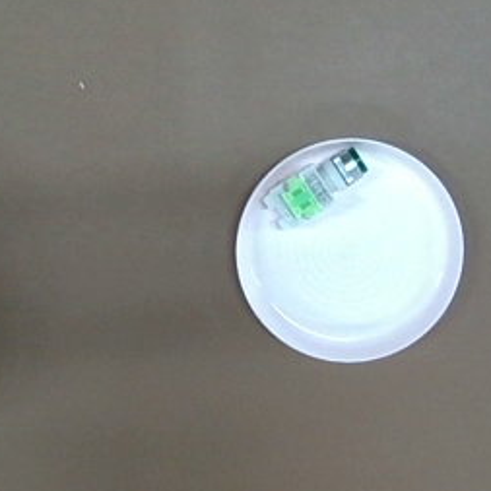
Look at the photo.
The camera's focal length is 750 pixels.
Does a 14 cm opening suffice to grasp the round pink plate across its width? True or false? false
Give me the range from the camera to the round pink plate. about 63.2 cm
